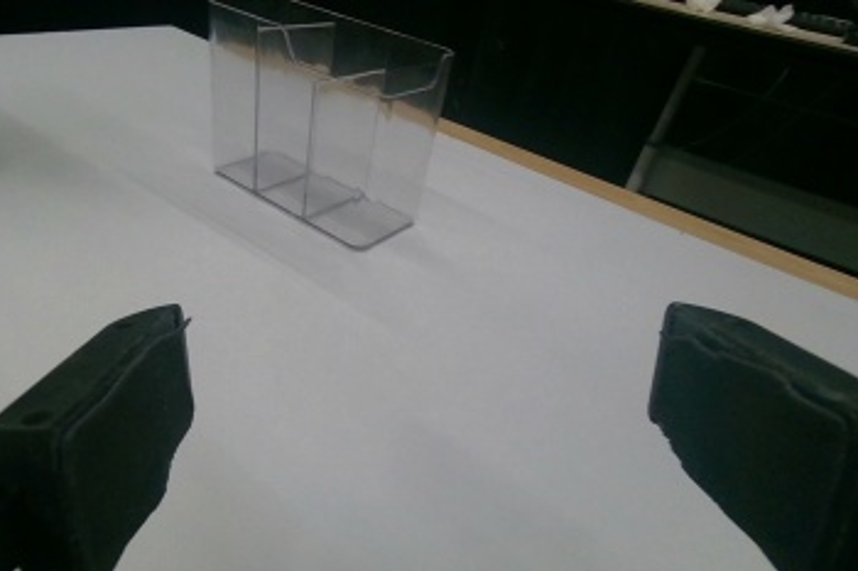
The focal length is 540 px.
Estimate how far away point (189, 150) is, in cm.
36.8
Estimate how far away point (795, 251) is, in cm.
149.4
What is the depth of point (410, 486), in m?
0.18
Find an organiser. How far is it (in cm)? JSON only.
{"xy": [332, 82], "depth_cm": 25.9}
